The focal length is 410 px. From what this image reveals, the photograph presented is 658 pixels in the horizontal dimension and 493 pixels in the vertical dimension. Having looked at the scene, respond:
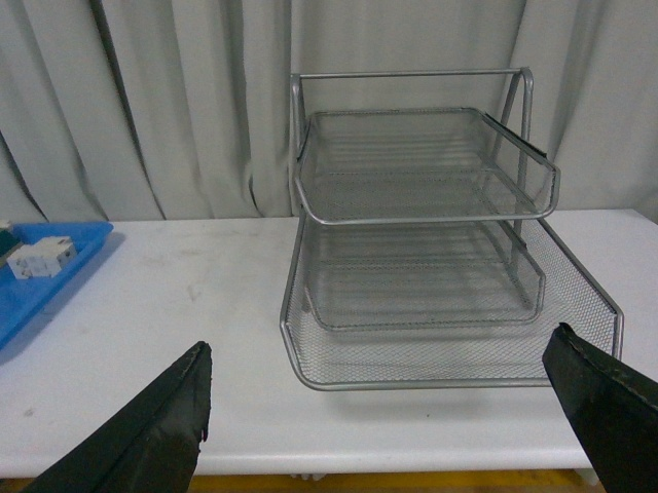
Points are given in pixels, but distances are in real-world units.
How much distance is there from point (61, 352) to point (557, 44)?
0.788m

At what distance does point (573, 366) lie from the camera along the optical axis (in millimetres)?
89

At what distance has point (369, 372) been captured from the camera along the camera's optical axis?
12.11 inches

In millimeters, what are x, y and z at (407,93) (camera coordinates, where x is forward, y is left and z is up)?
(644, -123, 249)

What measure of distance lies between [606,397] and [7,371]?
57.3 centimetres

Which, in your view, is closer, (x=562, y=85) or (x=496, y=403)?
(x=496, y=403)

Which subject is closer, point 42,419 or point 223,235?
point 42,419

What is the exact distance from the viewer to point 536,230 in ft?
1.437

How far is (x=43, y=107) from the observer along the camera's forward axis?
63.0cm

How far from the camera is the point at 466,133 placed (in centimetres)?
67.5

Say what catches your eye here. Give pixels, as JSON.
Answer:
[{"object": "rack", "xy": [427, 219]}]

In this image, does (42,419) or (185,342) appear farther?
(185,342)

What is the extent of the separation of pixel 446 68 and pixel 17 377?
0.694 metres

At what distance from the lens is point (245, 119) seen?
64.7 centimetres

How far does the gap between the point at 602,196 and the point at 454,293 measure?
0.415m

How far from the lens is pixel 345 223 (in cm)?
38.8

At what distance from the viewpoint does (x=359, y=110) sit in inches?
25.81

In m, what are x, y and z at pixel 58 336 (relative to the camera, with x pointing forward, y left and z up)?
(0.505, 0.338, -0.106)
